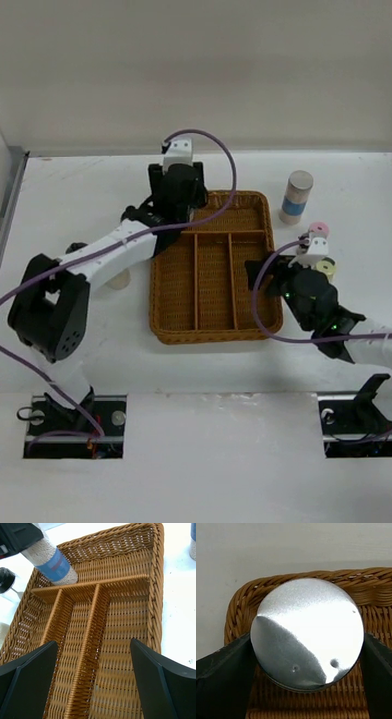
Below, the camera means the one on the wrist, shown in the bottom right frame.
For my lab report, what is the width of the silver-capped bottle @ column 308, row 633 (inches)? about 2.3 in
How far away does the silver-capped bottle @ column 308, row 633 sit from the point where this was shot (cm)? about 13.0 cm
